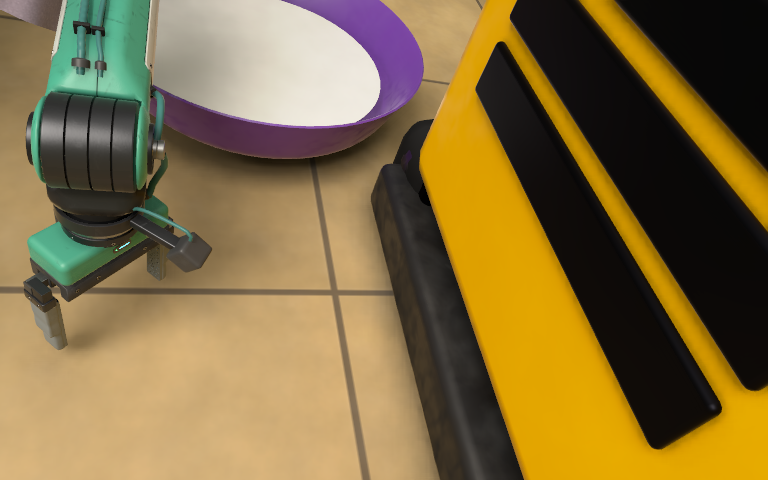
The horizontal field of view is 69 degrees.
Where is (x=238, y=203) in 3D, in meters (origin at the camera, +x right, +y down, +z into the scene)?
(-0.198, -0.050, 0.766)

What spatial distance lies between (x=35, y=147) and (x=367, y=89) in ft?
1.94

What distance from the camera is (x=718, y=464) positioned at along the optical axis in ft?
1.03

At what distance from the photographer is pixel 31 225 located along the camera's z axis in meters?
0.65

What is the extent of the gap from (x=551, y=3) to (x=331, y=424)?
0.46 meters

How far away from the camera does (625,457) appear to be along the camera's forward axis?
37.8 cm

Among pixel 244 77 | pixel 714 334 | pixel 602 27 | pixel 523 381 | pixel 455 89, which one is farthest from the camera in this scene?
pixel 244 77

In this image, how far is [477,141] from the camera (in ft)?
1.92

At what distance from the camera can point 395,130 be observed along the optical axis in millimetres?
983

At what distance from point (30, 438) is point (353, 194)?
50.0 centimetres

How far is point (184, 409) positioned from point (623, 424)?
409mm

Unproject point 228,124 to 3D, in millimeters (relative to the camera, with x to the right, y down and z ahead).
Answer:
(-192, -142, 693)

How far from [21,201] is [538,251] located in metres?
0.60

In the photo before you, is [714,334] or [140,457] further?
[140,457]

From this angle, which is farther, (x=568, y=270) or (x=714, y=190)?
(x=568, y=270)

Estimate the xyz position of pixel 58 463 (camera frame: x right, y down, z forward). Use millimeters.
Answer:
(-290, 199, 501)

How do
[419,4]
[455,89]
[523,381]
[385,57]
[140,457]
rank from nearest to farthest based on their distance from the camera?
[523,381]
[140,457]
[455,89]
[385,57]
[419,4]

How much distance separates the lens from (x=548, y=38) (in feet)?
1.52

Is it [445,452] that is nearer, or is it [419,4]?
[445,452]

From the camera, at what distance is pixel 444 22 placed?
4.353ft

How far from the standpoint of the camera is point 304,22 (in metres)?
0.99

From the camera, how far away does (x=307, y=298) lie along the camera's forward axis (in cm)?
69.6

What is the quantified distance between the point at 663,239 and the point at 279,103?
608mm
